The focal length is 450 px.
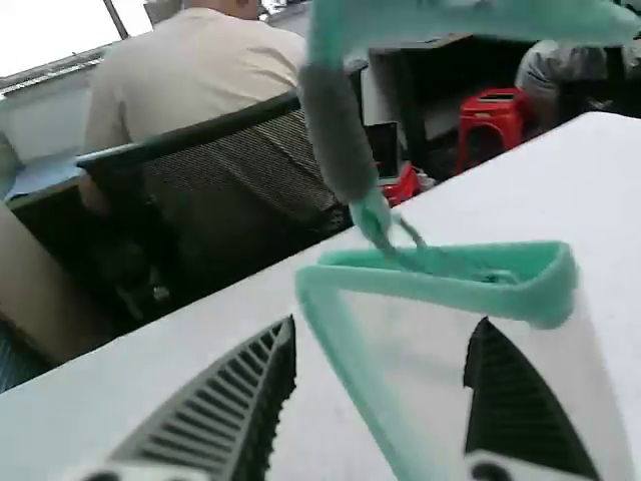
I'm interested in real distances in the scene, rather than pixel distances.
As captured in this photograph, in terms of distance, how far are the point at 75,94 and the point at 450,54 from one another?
181.5 centimetres

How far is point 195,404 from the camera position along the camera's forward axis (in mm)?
93

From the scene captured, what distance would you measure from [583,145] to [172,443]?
29.86 inches

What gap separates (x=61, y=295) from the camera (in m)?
1.275

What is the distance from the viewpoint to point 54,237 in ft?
4.709

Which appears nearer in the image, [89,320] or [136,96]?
[136,96]

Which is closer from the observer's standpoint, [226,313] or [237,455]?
[237,455]

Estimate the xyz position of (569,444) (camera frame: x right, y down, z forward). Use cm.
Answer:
(4.5, 3.7, 8.2)

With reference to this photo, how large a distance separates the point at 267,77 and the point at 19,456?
0.683 m

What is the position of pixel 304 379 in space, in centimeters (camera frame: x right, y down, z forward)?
(-1.6, 12.8, 42.2)

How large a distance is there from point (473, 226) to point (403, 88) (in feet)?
6.134

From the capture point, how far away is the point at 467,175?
69.5 centimetres

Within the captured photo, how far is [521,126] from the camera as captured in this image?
1.988m

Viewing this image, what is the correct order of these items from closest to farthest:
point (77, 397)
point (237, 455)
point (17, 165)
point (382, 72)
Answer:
point (237, 455) < point (77, 397) < point (17, 165) < point (382, 72)

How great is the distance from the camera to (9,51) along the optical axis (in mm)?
1814

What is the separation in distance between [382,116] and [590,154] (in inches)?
74.29

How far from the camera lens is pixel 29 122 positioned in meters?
1.778

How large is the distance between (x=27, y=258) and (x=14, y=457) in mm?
943

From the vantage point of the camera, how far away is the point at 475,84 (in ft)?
8.201

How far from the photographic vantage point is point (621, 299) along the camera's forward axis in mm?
406

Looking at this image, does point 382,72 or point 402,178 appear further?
point 382,72

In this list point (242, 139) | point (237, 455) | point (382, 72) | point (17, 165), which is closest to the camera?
point (237, 455)

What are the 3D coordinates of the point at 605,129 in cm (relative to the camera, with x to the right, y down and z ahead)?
(44.7, -17.7, 71.5)
